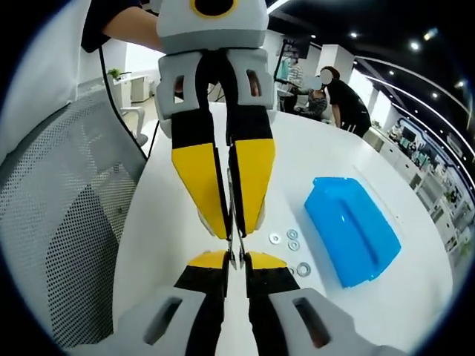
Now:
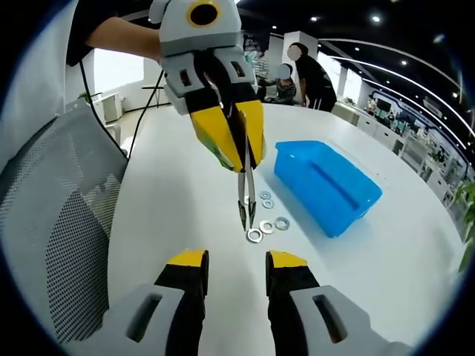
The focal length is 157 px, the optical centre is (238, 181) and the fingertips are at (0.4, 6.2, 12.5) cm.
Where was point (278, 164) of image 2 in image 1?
[310, 199]
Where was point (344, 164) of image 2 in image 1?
[372, 209]
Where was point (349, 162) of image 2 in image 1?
[377, 208]
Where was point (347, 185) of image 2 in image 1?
[371, 234]
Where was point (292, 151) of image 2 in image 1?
[326, 187]
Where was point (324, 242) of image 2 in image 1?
[339, 292]
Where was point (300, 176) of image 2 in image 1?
[329, 217]
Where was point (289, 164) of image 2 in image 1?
[321, 200]
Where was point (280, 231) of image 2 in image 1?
[301, 278]
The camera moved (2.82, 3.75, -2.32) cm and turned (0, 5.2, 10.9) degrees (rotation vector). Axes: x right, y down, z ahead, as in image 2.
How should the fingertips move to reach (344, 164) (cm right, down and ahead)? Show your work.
Same point in image 1: (372, 209)
Lens distortion: too large to triangulate
Depth ≈ 23.4 cm
Right of the camera ≈ 19.1 cm
Down from the camera ≈ -3.0 cm
Offset = (right, down, depth) - fingertips = (19.1, -3.0, 23.4) - (0.4, 6.2, 12.5) = (18.7, -9.2, 10.9) cm
Between the fingers? no
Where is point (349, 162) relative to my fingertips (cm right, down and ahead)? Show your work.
Same point in image 1: (377, 208)
Lens distortion: too large to triangulate
Depth ≈ 22.5 cm
Right of the camera ≈ 19.5 cm
Down from the camera ≈ -3.2 cm
Offset = (right, down, depth) - fingertips = (19.5, -3.2, 22.5) - (0.4, 6.2, 12.5) = (19.1, -9.4, 10.0) cm
Between the fingers? no
